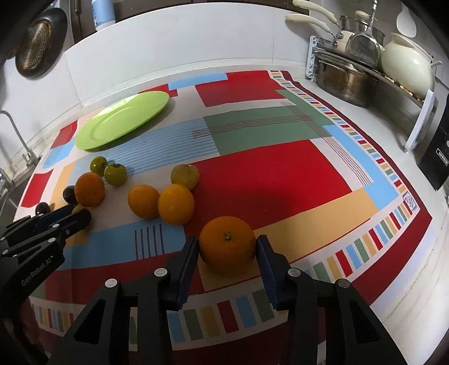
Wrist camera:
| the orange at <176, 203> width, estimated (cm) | 3.0 |
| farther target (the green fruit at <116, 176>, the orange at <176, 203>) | green fruit |
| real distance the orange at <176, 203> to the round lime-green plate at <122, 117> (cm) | 30.0 |
